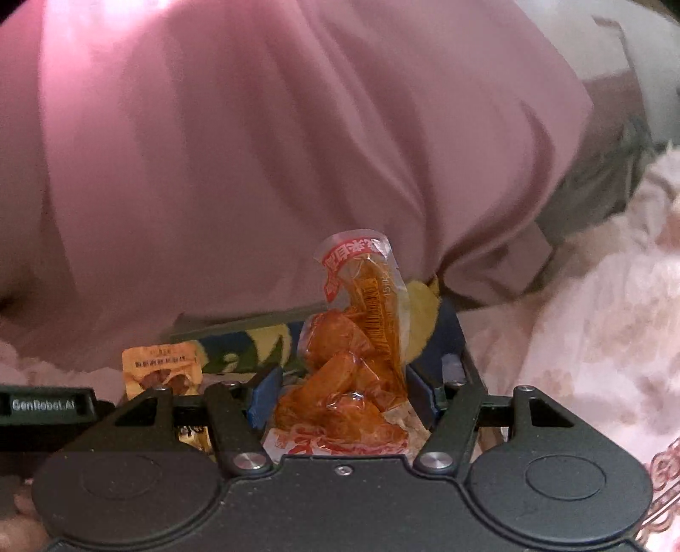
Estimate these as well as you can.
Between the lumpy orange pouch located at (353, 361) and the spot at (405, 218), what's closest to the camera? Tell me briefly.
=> Going with the lumpy orange pouch located at (353, 361).
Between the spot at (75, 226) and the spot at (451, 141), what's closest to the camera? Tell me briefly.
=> Going with the spot at (451, 141).
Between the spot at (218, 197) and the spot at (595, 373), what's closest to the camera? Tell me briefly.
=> Going with the spot at (595, 373).
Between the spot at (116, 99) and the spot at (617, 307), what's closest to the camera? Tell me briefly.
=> Going with the spot at (617, 307).
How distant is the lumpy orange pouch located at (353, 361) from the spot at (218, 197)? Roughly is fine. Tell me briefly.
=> Roughly 15 in in a straight line.
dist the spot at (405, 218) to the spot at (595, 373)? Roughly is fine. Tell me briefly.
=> About 9 in.
